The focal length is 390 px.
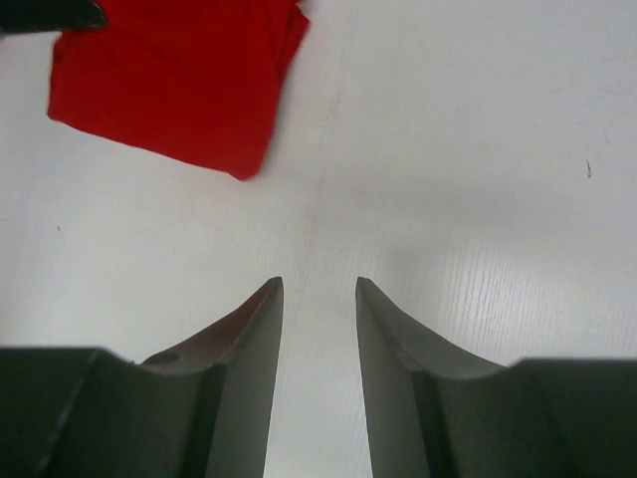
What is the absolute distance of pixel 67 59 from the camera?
9.88 inches

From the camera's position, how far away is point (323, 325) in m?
0.363

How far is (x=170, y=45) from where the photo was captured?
27.6cm

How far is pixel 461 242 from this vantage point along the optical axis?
1.099 ft

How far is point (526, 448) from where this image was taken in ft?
0.111

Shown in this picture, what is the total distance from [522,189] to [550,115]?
2.59 inches

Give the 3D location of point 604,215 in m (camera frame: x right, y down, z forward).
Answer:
(0.222, -0.022, 0.301)

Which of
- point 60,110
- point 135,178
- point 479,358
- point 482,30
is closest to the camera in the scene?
point 479,358

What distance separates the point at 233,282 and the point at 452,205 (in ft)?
0.728

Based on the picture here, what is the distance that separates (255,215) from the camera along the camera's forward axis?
0.382 metres

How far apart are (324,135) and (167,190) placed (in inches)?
7.05

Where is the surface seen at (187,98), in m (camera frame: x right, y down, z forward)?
(-0.102, -0.108, 0.282)

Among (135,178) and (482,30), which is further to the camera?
(135,178)

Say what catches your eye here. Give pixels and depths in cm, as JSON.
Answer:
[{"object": "red t-shirt", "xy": [169, 80], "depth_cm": 27.4}]

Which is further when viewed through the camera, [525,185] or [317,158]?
[317,158]

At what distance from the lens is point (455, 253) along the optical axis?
0.337 meters

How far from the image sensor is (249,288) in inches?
15.01

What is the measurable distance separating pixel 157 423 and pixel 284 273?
32.7 cm
